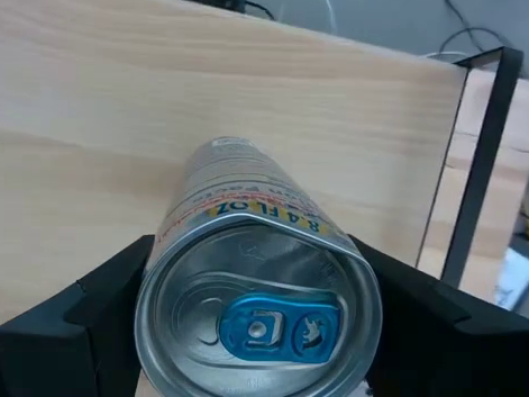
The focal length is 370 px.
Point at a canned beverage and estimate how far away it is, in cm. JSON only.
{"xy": [258, 313], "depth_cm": 7.4}
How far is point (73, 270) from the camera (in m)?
0.22
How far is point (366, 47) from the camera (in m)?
0.21
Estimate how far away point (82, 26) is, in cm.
19.8
